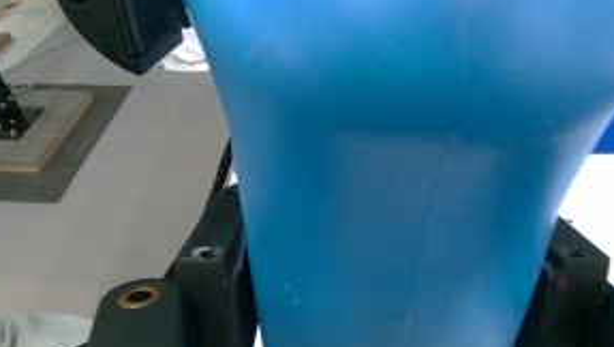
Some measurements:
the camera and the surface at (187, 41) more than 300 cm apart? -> Nope
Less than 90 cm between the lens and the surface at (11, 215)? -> Nope
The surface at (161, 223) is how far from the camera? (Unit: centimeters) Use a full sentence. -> Relative to the camera, the surface at (161, 223) sits at a depth of 124.6 cm.
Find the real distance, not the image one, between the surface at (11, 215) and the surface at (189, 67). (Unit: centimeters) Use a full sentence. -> The estimated distance from the surface at (189, 67) to the surface at (11, 215) is 86.9 cm.
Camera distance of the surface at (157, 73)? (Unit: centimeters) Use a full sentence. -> The z-distance from the camera to the surface at (157, 73) is 186.2 cm.
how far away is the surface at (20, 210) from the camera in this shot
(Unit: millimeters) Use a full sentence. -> The surface at (20, 210) appears at a camera distance of 1300 mm.
